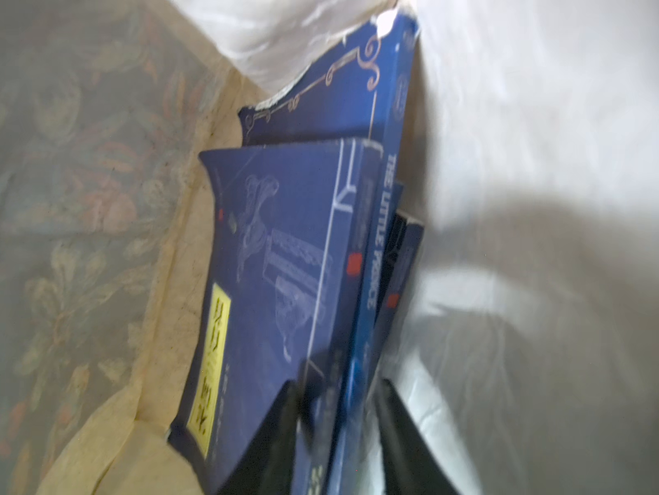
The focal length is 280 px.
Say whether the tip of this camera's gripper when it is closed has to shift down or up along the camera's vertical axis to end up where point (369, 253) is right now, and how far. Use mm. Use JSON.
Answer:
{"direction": "up", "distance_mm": 47}

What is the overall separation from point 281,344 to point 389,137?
82 millimetres

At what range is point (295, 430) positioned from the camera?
0.076 meters

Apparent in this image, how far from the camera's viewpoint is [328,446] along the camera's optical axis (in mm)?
91

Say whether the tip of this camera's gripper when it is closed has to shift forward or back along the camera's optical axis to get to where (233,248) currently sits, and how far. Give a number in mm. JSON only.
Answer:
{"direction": "forward", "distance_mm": 66}

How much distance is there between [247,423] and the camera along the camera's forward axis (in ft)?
0.411

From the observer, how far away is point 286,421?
0.248ft

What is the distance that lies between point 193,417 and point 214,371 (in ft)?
0.149

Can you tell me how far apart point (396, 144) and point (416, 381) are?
3.82 inches

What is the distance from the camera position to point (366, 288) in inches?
3.54

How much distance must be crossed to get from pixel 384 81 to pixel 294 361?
0.097 m

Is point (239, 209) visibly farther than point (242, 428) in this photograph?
Yes

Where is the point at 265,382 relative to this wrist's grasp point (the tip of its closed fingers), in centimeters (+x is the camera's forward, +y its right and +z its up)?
(2.1, -3.1, -0.3)

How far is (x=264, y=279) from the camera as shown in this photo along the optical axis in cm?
12.7

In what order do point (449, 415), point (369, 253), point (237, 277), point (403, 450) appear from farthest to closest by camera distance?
point (237, 277) → point (449, 415) → point (369, 253) → point (403, 450)

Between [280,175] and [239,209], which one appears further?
[239,209]

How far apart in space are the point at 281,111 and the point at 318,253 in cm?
9.0

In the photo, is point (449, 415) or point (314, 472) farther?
point (449, 415)

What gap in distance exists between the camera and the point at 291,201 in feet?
0.368

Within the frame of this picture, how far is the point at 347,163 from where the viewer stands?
0.087m

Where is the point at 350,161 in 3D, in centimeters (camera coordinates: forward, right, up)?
(8.6, 0.7, 2.5)

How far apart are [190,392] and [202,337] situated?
3.8 centimetres

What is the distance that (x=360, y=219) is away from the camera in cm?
8.6

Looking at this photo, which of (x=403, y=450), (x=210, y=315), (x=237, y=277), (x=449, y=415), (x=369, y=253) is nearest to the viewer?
(x=403, y=450)

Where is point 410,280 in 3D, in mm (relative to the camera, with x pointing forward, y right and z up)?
(134, 40, -15)

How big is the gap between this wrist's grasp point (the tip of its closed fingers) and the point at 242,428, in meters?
0.061

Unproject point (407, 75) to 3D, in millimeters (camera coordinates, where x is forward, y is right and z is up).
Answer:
(92, 27, 54)
